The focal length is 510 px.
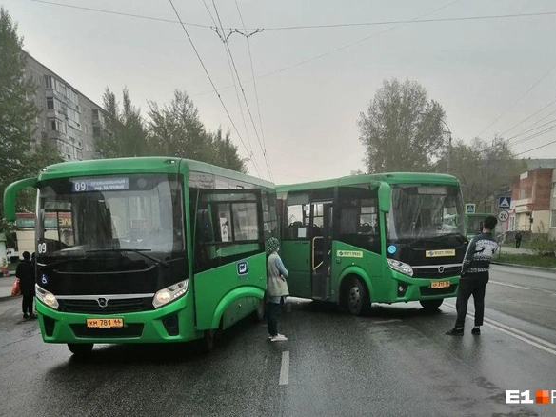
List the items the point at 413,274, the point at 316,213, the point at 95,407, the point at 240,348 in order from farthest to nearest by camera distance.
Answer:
the point at 316,213
the point at 413,274
the point at 240,348
the point at 95,407

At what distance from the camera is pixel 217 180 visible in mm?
8140

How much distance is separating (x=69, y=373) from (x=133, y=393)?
5.14 ft

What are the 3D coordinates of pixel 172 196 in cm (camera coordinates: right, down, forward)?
(-143, -16, 690)

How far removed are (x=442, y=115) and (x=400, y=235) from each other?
174ft

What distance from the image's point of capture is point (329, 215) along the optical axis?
11.4 meters

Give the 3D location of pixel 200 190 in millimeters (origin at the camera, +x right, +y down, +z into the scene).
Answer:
(-1132, -257, 7392)

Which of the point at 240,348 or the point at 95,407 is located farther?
the point at 240,348

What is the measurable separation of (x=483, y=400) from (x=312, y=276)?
666 centimetres

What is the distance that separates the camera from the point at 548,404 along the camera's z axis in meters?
5.10

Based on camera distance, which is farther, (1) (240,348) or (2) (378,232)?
(2) (378,232)

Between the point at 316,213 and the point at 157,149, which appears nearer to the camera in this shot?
the point at 316,213

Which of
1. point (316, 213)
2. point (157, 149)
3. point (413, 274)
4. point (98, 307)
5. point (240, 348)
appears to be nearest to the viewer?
point (98, 307)

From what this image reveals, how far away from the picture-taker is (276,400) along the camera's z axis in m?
5.39

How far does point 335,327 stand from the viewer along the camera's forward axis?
9393 mm

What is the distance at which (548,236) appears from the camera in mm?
55123

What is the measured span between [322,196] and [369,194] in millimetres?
1454

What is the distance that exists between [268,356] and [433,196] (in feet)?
17.2

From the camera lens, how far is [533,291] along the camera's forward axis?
14.5 meters

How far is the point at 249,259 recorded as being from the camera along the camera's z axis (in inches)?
359

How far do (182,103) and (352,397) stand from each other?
36.0m

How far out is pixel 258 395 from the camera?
18.3ft

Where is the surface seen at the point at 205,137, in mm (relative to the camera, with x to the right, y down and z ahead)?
(-5802, -5648, 40353)
